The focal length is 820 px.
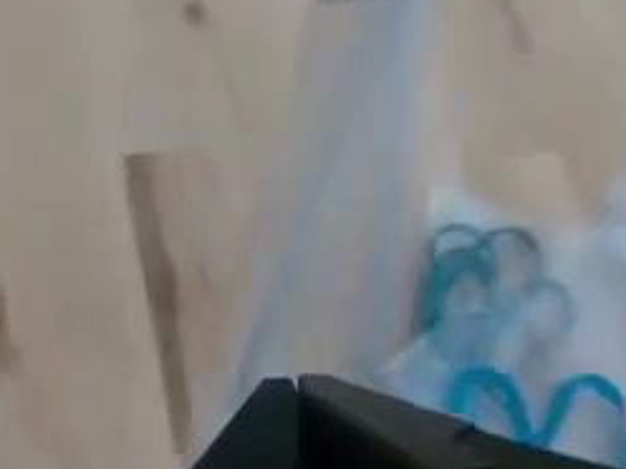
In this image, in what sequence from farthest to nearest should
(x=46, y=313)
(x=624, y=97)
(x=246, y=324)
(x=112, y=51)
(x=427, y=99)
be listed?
1. (x=624, y=97)
2. (x=427, y=99)
3. (x=112, y=51)
4. (x=246, y=324)
5. (x=46, y=313)

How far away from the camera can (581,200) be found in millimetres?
340

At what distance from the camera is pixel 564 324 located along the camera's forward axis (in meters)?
0.312

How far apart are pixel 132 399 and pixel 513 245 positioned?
0.155 m

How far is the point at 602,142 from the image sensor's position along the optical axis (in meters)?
0.354

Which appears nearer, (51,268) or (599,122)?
(51,268)

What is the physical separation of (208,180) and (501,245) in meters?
0.113

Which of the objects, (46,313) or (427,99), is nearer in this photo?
(46,313)

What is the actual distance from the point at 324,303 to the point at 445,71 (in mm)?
116

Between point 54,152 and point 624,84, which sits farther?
point 624,84

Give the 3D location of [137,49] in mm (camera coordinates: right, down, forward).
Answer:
(-66, -69, 303)

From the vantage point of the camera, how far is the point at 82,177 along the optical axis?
27.9 cm

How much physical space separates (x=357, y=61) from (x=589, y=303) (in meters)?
0.128

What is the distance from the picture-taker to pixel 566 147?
348mm

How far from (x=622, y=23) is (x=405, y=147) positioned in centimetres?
13.1

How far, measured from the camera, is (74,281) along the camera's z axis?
265mm

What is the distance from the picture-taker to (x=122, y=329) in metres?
0.265

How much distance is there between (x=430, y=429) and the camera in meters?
0.081

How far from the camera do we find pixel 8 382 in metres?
0.248

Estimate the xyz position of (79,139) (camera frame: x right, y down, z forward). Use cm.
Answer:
(-8.3, -3.3, 28.4)

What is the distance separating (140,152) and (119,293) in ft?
0.175

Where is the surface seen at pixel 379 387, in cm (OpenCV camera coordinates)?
(2.2, 5.3, 28.4)

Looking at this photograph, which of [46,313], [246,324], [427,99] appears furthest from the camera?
[427,99]
